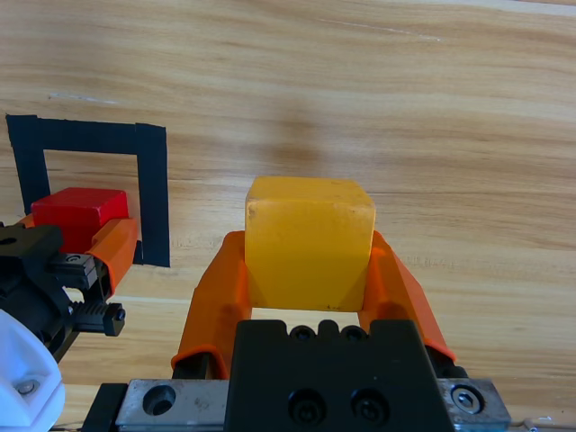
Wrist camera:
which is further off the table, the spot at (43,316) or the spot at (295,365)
The spot at (295,365)
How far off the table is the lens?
9.4 in
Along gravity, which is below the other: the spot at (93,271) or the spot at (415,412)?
The spot at (93,271)
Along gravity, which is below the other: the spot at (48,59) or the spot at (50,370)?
The spot at (48,59)
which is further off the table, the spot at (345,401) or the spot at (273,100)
The spot at (345,401)
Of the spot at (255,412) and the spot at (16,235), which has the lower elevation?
The spot at (16,235)
